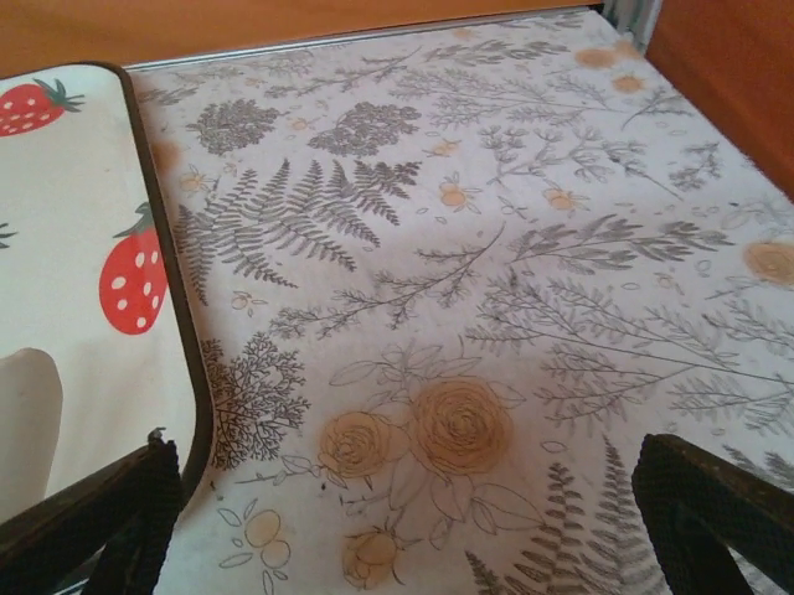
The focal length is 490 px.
how much left or right till im lined up with the strawberry-print tray near x=92, y=294
1) 5.9in left
2) 5.9in right
Answer:
1) 5.9in left
What's the range from the camera to the strawberry-print tray near x=92, y=294?
1) 5.4in
2) 9.0in
Answer:
2) 9.0in
